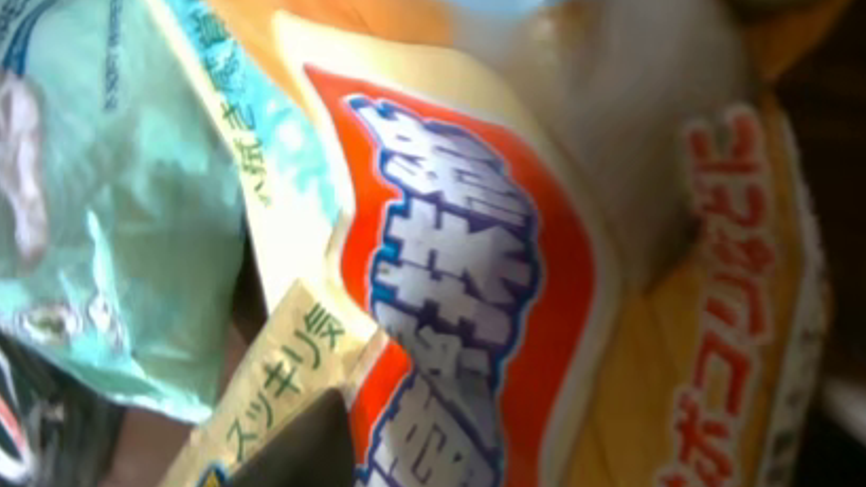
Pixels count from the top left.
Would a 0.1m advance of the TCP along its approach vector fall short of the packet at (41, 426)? no
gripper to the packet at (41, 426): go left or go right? left
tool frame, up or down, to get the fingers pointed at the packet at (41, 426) down
